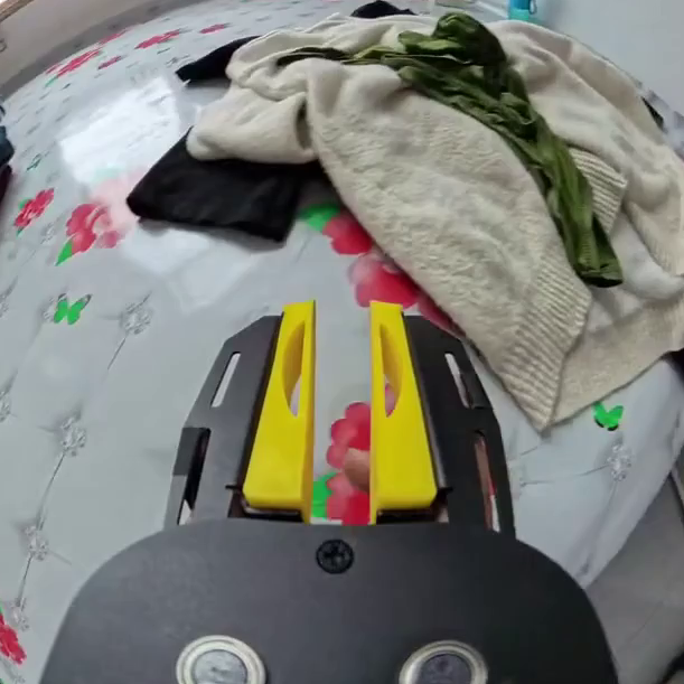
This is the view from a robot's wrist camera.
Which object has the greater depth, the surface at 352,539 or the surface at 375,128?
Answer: surface at 375,128
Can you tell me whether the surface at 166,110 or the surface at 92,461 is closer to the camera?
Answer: surface at 92,461
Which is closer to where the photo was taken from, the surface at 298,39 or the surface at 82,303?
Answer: surface at 82,303
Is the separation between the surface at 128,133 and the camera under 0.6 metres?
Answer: Yes
